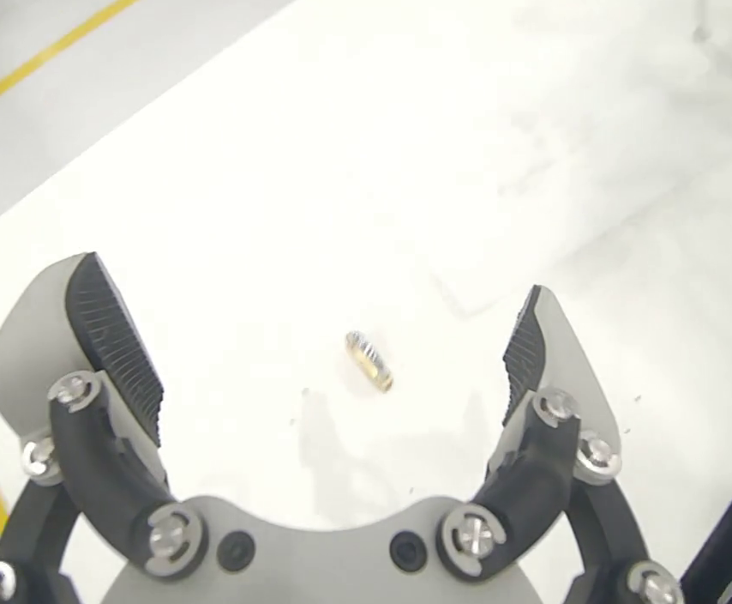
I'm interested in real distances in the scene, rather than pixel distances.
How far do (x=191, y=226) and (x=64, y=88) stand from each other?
5.370ft

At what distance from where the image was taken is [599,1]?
427 millimetres

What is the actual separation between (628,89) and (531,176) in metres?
0.144

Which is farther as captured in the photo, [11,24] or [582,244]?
[11,24]

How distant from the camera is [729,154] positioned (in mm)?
361

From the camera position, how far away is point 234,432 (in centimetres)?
30.4

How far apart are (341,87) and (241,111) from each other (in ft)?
0.347

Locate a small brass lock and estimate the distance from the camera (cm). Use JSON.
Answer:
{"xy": [369, 361], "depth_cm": 31.5}

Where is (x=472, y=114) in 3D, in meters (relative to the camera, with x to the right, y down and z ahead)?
(0.102, -0.177, 0.382)

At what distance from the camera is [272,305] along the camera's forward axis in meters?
0.333

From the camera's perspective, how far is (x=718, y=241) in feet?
1.112

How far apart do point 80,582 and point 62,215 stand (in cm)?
30.9

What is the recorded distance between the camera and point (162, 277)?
1.122ft

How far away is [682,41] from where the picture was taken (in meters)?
0.405

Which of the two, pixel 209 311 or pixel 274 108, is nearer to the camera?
pixel 209 311

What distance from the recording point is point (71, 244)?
0.353 metres

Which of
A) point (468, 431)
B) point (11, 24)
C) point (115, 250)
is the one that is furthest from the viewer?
point (11, 24)

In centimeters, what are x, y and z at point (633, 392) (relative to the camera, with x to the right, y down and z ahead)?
(19.2, 6.5, 31.0)
